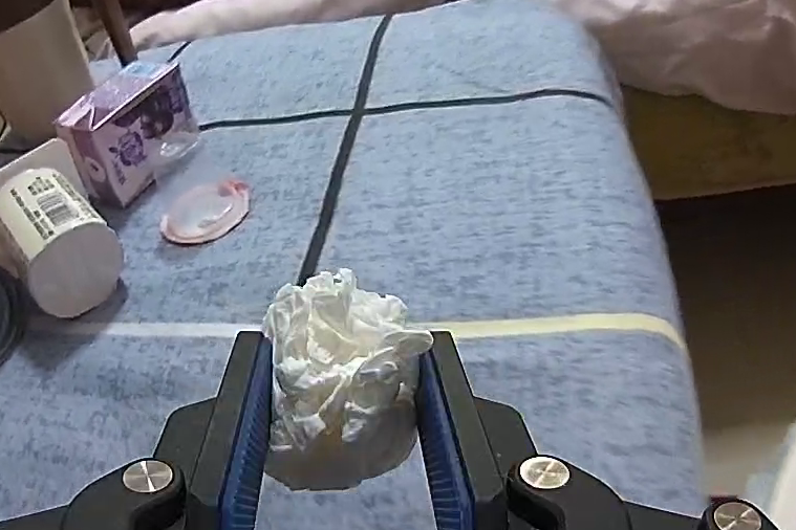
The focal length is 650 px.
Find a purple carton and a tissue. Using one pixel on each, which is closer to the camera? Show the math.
Purple carton: pixel (117, 125), depth ~ 31.8 cm
Tissue: pixel (344, 347), depth ~ 11.3 cm
Comparison: 11.3 < 31.8
Closer to the camera: tissue
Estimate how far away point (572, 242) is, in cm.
24.3
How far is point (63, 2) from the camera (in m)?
0.401
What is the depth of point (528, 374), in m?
0.201
